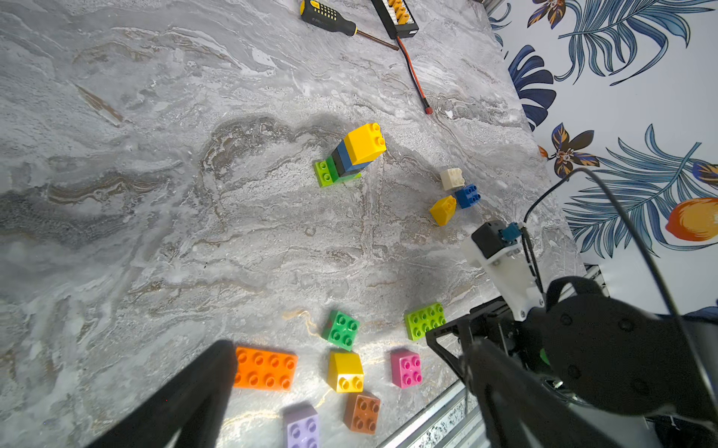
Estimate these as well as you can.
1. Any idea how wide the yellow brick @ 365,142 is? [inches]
Approximately 1.6 in.
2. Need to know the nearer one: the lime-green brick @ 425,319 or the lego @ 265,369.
The lego, it seems.
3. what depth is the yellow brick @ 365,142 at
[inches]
Around 10.9 in.
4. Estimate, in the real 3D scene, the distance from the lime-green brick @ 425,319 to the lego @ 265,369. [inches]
That's roughly 8.3 in.
